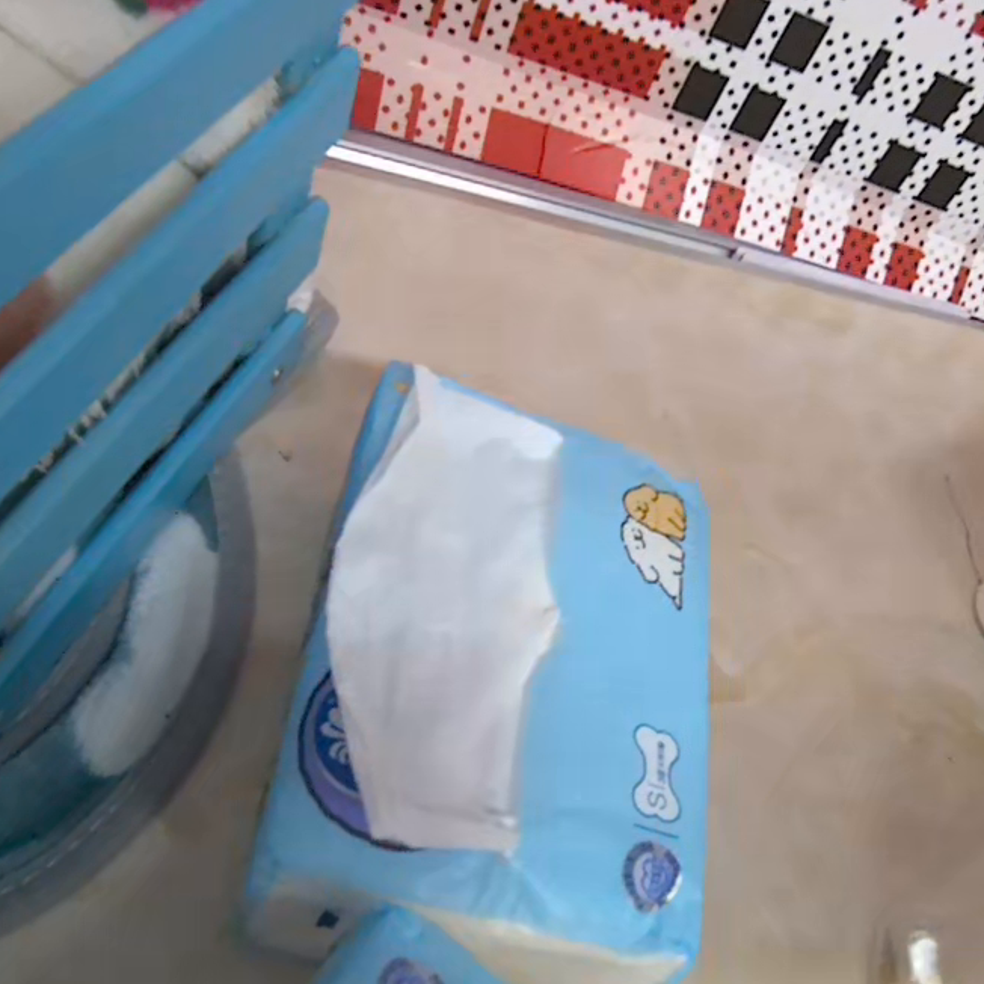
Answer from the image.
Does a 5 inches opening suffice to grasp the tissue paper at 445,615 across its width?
yep
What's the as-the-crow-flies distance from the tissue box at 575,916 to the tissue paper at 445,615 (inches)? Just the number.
2.8
